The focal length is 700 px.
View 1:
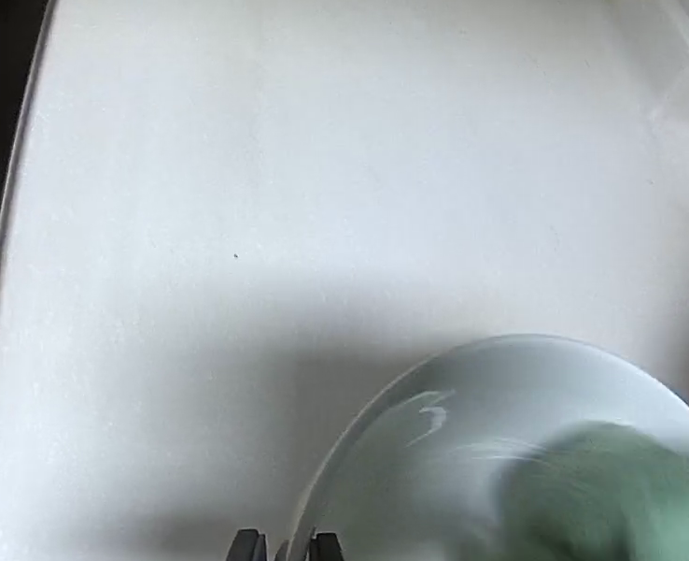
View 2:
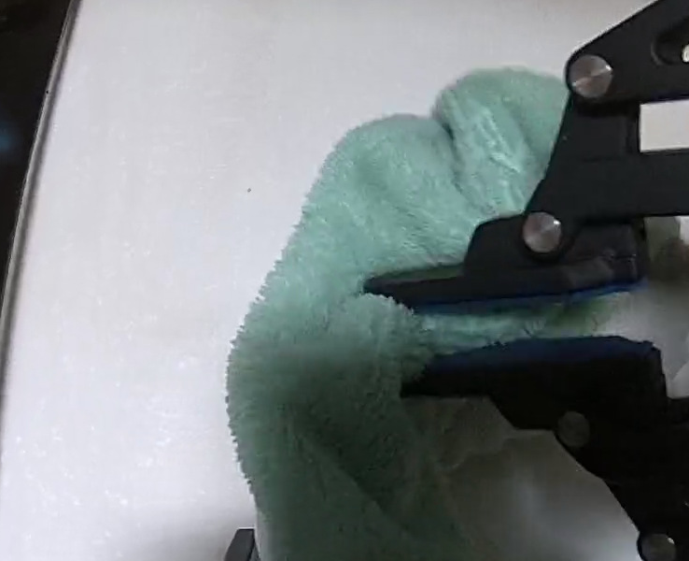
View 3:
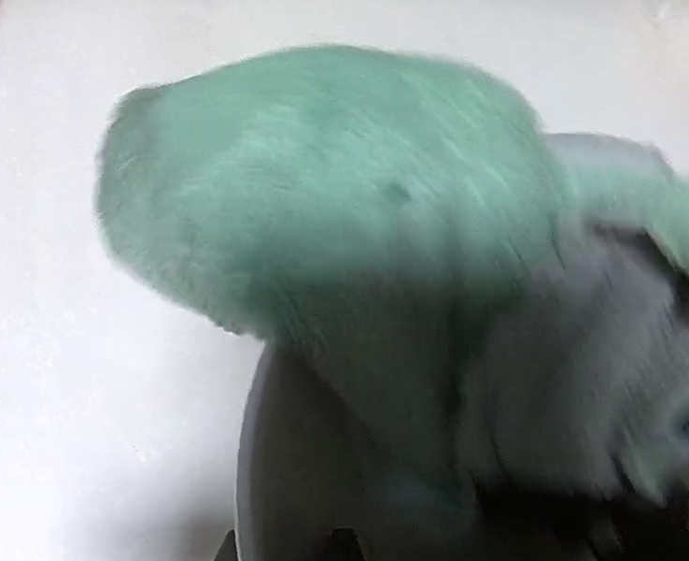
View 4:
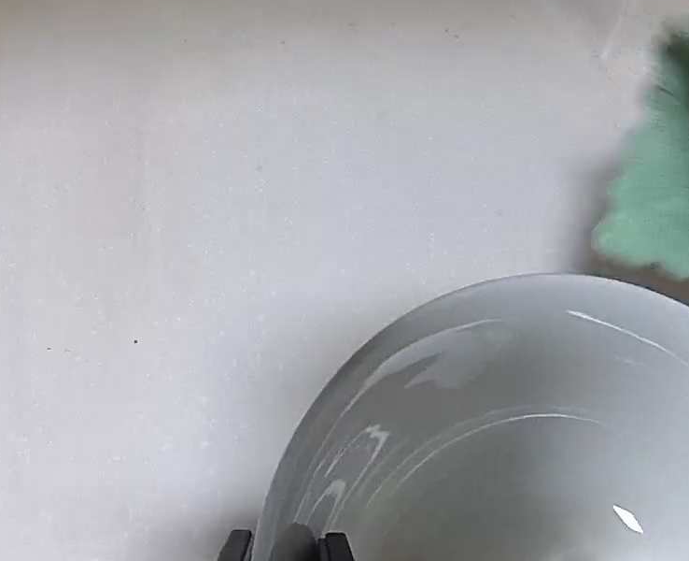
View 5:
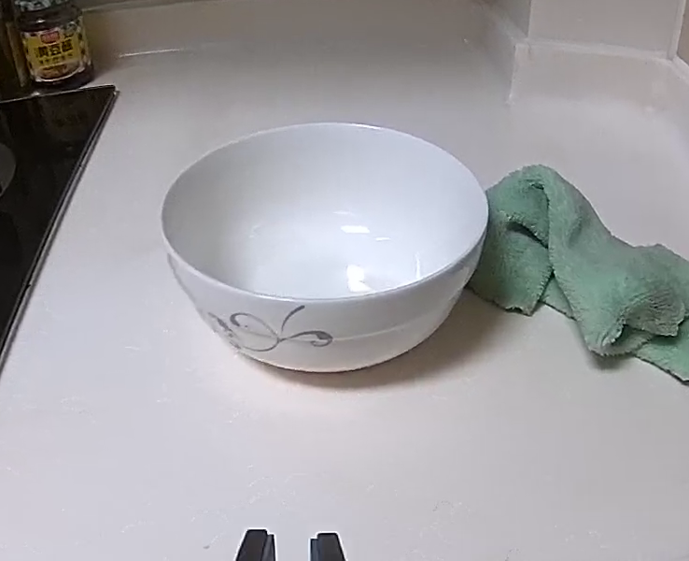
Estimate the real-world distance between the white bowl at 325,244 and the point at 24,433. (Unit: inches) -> about 7.7 inches
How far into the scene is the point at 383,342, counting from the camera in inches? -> about 11.9 inches
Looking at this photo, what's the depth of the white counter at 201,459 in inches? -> about 11.8 inches
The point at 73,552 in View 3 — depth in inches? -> about 6.4 inches
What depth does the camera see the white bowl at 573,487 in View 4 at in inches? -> about 6.9 inches
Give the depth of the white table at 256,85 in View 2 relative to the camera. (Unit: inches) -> about 11.7 inches
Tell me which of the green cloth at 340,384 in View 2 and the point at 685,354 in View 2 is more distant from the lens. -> the point at 685,354 in View 2
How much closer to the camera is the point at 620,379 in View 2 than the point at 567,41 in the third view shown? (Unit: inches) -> 8.2 inches
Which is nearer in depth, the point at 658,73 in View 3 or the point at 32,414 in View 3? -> the point at 32,414 in View 3
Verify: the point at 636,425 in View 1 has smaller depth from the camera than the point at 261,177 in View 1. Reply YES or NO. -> YES
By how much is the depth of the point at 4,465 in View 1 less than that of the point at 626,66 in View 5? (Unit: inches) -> 15.3 inches
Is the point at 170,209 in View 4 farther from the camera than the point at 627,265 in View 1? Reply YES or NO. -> NO
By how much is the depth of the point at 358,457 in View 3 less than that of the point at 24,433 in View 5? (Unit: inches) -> 6.5 inches
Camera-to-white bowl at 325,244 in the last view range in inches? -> about 15.7 inches
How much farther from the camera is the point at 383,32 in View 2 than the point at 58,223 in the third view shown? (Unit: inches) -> 4.8 inches
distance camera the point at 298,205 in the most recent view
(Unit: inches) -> about 15.7 inches
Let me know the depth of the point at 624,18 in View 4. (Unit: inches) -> about 13.9 inches
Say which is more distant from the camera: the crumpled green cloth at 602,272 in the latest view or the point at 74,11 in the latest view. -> the point at 74,11 in the latest view
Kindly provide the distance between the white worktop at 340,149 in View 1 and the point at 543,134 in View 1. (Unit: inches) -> about 4.9 inches
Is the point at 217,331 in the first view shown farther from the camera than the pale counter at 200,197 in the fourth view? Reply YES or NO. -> NO
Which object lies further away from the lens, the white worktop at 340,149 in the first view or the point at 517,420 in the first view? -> the white worktop at 340,149 in the first view
